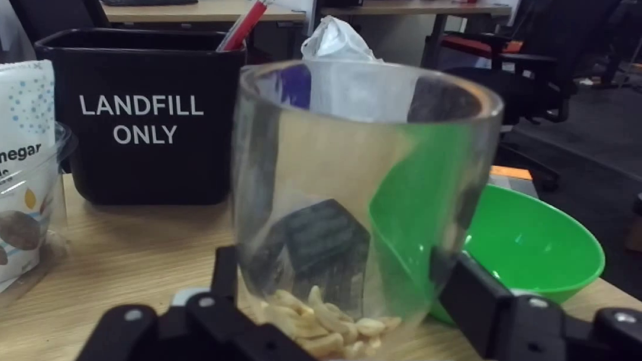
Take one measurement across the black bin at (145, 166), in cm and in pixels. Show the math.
Physical size ≈ 19.3 cm
Edges: (140, 29), (140, 204)
Apparent size = 204 − 29 = 175 px
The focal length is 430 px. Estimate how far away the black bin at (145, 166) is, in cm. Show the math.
Depth = focal length × physical size / apparent size = 430 × 19.3 / 175 = 47.4 cm
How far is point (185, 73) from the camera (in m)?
0.383
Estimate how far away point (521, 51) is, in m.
2.655
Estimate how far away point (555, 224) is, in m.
0.340
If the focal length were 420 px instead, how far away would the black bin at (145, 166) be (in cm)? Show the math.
Depth = focal length × physical size / apparent size = 420 × 19.3 / 175 = 46.3 cm
